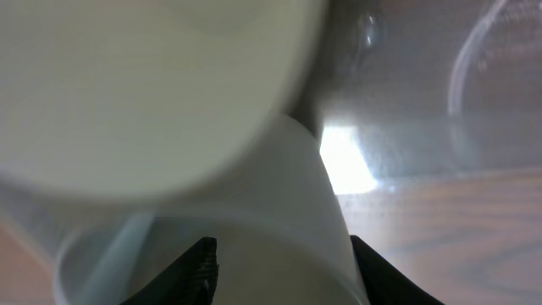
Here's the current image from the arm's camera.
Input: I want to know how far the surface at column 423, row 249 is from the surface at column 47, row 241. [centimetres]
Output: 27
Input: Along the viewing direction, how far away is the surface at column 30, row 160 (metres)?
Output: 0.16
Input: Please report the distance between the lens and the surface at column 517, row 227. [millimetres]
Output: 152
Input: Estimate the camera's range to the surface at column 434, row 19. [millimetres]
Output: 102
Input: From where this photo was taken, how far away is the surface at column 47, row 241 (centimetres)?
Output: 21
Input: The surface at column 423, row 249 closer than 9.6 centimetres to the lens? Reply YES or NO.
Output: NO
